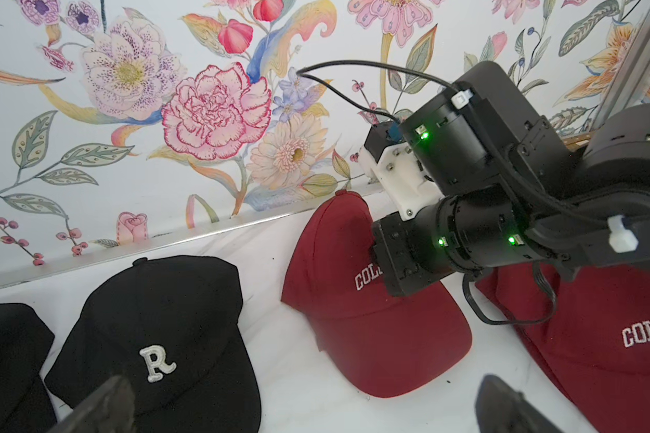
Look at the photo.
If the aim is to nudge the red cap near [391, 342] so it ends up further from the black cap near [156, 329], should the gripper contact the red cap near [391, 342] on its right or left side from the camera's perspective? left
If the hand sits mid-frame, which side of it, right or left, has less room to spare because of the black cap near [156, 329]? left
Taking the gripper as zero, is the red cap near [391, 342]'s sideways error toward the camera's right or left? right
